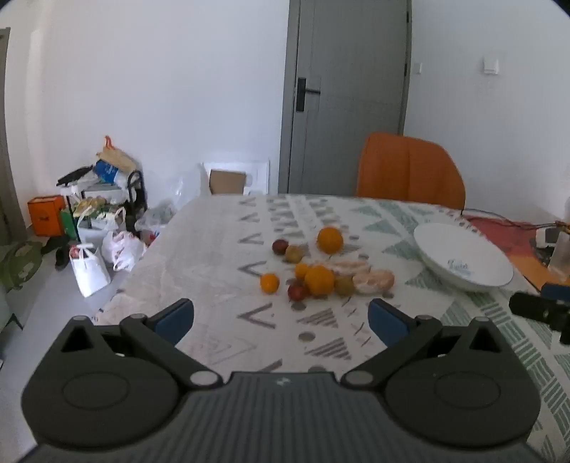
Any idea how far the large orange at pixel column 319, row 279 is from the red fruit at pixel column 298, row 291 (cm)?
3.3cm.

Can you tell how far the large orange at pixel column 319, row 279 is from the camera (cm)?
34.1cm.

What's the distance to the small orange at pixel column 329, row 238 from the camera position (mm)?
459mm.

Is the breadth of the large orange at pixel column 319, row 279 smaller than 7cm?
Yes.

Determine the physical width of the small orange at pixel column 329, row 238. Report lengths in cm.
4.7cm.

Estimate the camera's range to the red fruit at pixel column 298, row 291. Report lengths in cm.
34.4cm.

